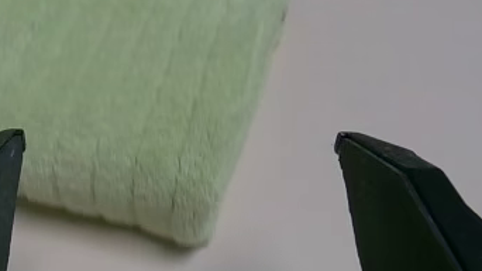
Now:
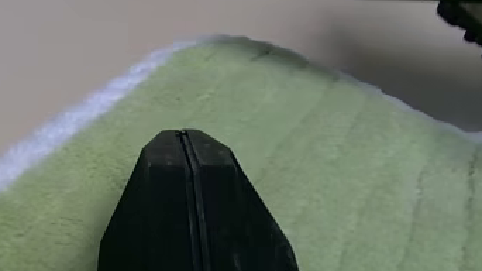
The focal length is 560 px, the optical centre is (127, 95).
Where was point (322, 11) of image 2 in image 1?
out of view
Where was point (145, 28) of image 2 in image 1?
out of view
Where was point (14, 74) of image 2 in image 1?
out of view
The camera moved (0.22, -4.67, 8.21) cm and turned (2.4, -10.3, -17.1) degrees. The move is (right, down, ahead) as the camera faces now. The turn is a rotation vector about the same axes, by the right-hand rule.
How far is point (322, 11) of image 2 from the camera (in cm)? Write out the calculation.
Match in image 1: out of view, so can't triangulate
Depth by eye ≈ 30.2 cm
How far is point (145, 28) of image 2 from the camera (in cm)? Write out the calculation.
Match in image 1: out of view, so can't triangulate
Depth by eye ≈ 27.8 cm
